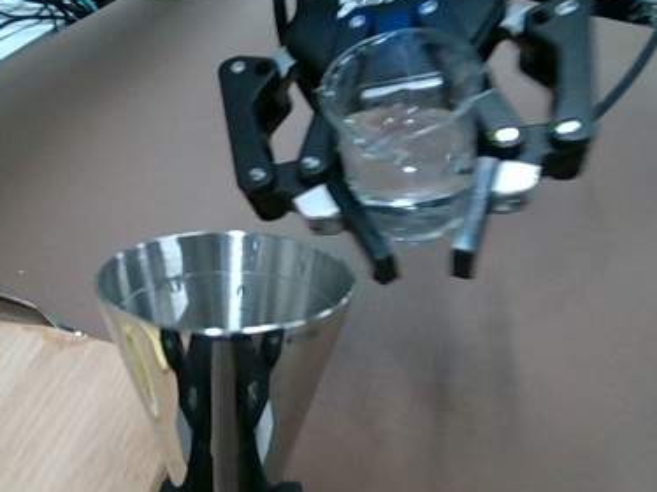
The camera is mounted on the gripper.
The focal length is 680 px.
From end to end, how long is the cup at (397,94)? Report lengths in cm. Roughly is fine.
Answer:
7
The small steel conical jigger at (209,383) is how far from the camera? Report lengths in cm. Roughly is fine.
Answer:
11
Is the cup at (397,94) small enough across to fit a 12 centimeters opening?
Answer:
yes
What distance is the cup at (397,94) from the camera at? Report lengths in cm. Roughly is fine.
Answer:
22
